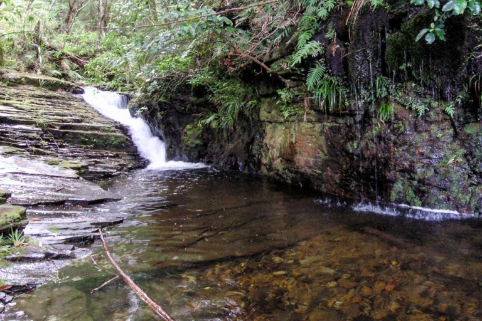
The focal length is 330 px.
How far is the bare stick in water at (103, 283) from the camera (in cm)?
317.6
